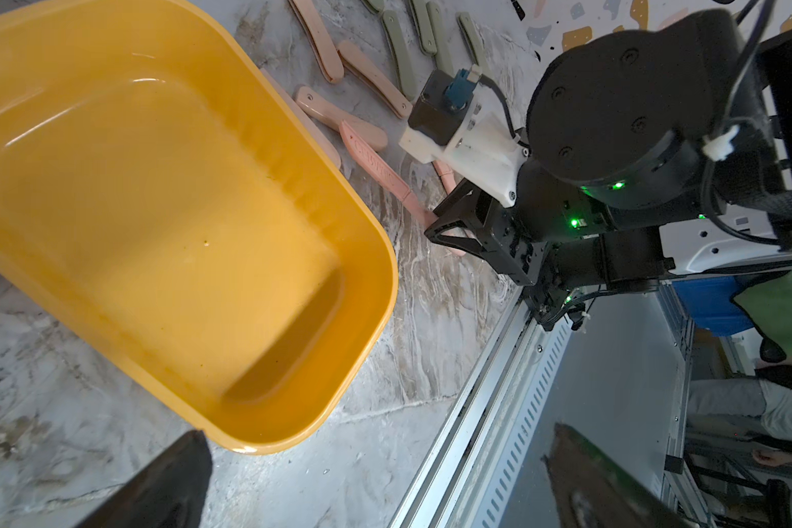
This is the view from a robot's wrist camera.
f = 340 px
In a vertically flipped version of this photo, is the mustard-yellow storage box @ column 134, row 206 on the left or right?
=> left
Which way must the camera pan, left or right, for the mustard-yellow storage box @ column 134, row 206 to arrive at the middle of the frame?
=> left
